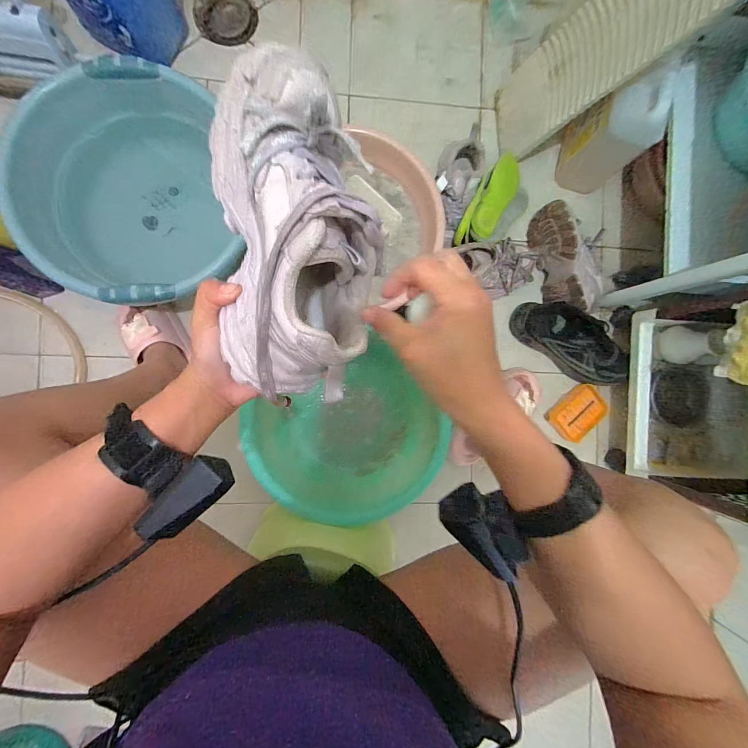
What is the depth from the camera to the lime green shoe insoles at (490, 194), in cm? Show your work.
Opposite edges: (510, 153), (455, 246)
Physical size across the line of sight ≈ 22.1 cm
Apparent size = √((510 − 455)² + (246 − 153)²) = 108 px
Focal length ≈ 330 px
Distance = focal length × physical size / apparent size = 330 × 22.1 / 108 = 67.5 cm
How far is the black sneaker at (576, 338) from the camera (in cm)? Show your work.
Opposite edges: (520, 304), (626, 381)
Physical size across the line of sight ≈ 27.6 cm
Apparent size = √((626 − 520)² + (381 − 304)²) = 131 px
Distance = focal length × physical size / apparent size = 330 × 27.6 / 131 = 69.5 cm
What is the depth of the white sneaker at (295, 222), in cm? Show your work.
Opposite edges: (277, 42), (297, 394)
Physical size across the line of sight ≈ 24.8 cm
Apparent size = √((297 − 277)² + (394 − 42)²) = 353 px
Distance = focal length × physical size / apparent size = 330 × 24.8 / 353 = 23.2 cm
